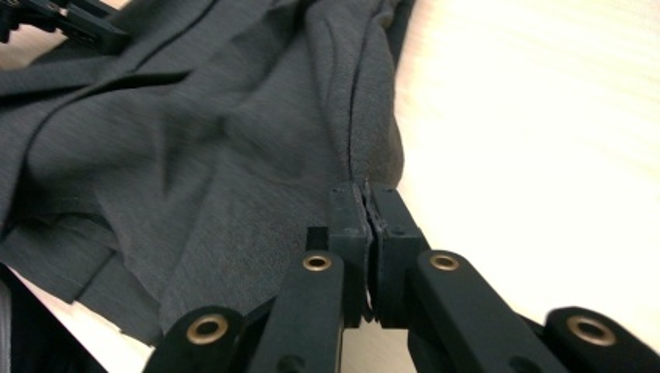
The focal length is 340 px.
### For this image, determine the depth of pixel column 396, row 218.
86 mm.

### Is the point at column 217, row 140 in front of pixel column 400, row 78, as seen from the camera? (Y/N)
Y.

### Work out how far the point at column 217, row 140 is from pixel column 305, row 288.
165 mm.

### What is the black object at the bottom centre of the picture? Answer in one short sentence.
It is a robot gripper with two jaws.

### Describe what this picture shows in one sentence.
A black gripper is positioned at the edge of a crumpled dark grey piece of fabric lying on a pale surface, with part of another black device at the top left.

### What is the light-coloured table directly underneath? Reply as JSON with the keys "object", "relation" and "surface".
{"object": "dark grey fabric", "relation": "on", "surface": "light-coloured table"}

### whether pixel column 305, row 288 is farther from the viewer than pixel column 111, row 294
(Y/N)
N.

